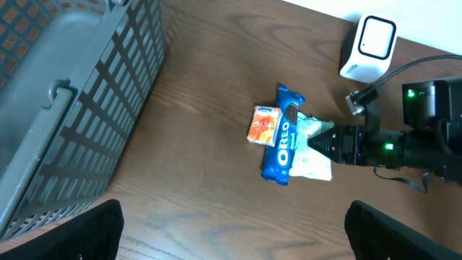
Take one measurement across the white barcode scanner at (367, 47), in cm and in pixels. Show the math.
True span ~ 10.3 cm
Opposite edges: (343, 42), (392, 54)
Span in the image = sqrt((392 - 343)**2 + (54 - 42)**2) = 50 px
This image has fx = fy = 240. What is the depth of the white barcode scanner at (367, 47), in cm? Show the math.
Distance from the camera = focal length * true span / span in the image = 240 * 10.3 / 50 = 49.4 cm
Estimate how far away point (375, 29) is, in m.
0.483
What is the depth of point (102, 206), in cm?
8.7
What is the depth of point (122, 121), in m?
0.349
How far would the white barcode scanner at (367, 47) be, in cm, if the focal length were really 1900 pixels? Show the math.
Distance from the camera = focal length * true span / span in the image = 1900 * 10.3 / 50 = 391.4 cm
